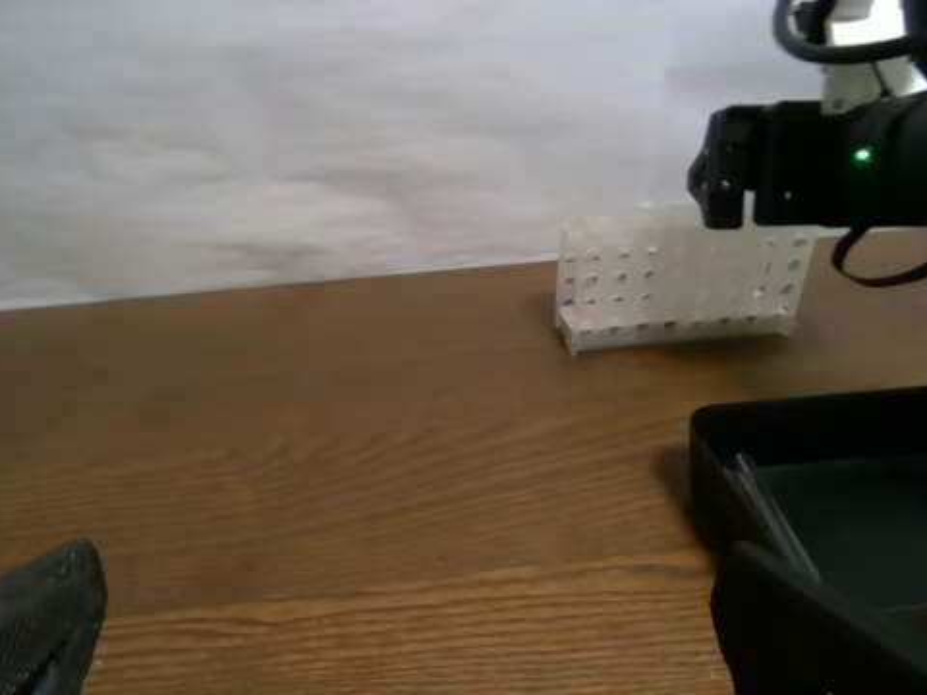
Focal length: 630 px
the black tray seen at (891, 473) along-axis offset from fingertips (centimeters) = 23
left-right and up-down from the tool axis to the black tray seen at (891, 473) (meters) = 0.26 right, 0.14 down
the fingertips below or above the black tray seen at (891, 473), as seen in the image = below
